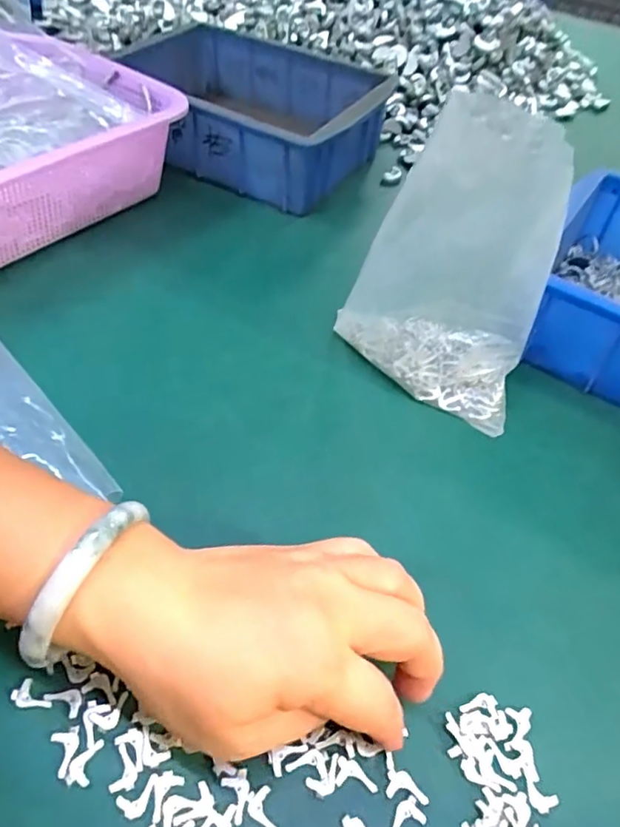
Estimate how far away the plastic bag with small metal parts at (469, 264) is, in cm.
32.5
